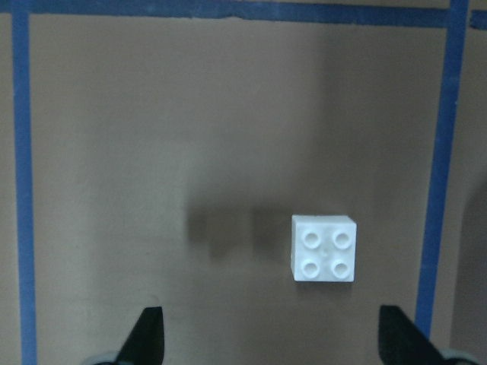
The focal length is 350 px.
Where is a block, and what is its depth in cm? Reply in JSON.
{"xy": [323, 239], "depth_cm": 17.7}
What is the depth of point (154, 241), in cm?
19.0
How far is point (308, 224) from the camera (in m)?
0.176
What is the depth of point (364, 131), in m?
0.179
